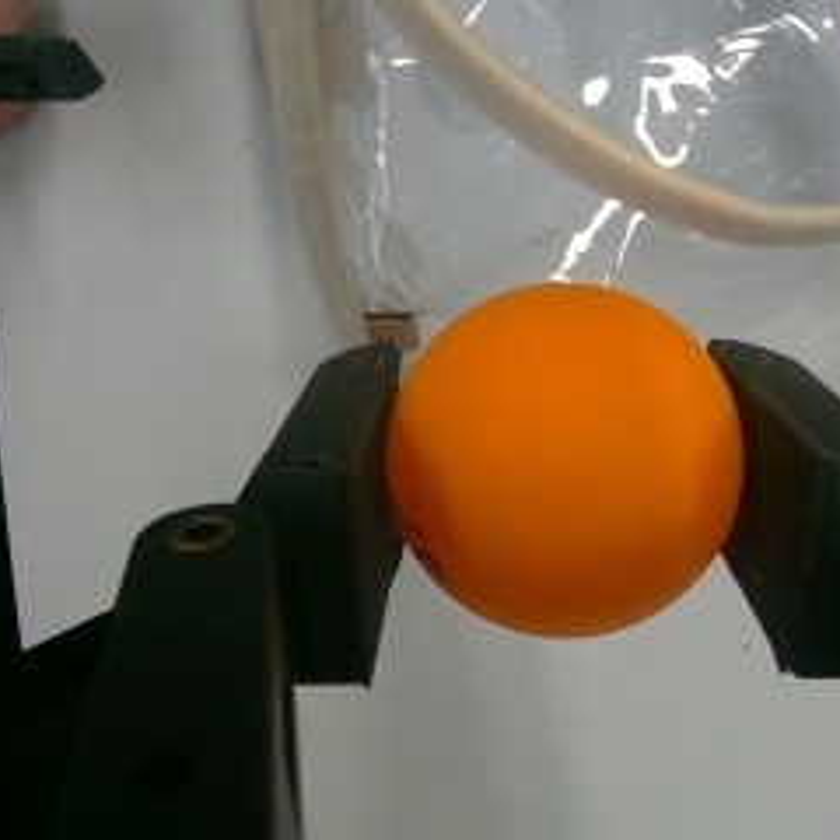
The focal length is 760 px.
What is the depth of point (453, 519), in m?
0.087
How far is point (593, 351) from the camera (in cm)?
8.9
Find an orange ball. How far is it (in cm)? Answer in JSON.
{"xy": [565, 435], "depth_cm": 8.4}
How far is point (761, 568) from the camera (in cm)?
8.9
